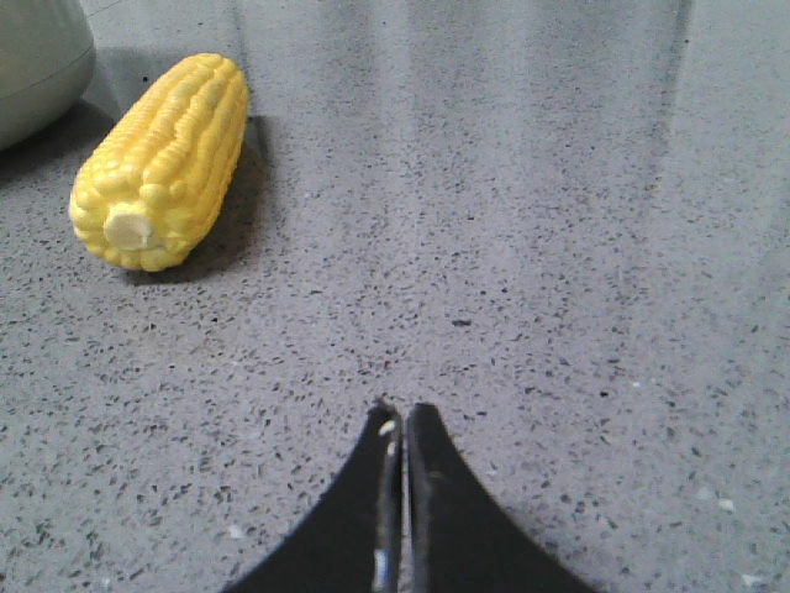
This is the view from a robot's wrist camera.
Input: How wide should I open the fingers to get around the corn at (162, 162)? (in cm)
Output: Roughly 5.0 centimeters.
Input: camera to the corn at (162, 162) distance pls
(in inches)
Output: 8.3 inches.
